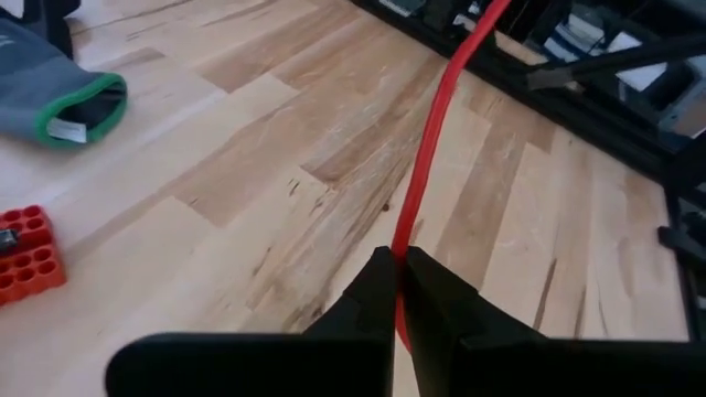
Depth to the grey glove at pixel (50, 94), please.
Approximately 8.8 inches.

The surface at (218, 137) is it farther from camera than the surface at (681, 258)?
Nope.

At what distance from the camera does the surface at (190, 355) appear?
Approximately 1.4 inches.

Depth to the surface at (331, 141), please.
Approximately 12.5 inches.

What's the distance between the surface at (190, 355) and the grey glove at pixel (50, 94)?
Approximately 10.7 inches.

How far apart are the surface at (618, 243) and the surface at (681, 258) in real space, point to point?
Approximately 3.3 inches.

